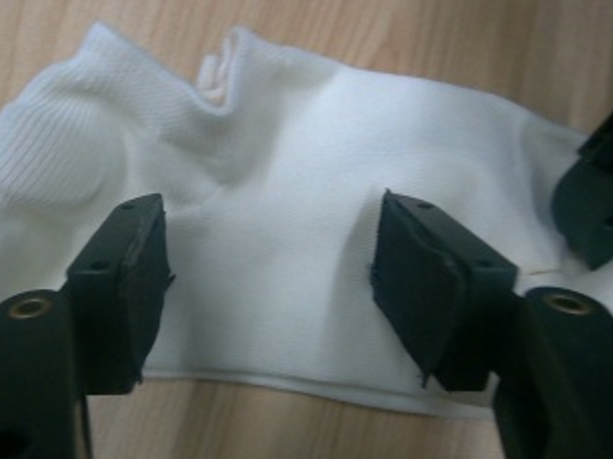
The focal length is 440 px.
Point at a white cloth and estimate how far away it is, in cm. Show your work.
Location: (270, 148)
Endpoints: (301, 390), (346, 66)
Size in pixels = sqrt((346 - 301)**2 + (390 - 66)**2) = 327 px
Physical size ~ 8.6 cm
Distance from the camera = focal length * physical size / size in pixels = 440 * 8.6 / 327 = 11.6 cm
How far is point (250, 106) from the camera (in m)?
0.109
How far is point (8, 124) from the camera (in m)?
0.102
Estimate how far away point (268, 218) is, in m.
0.104
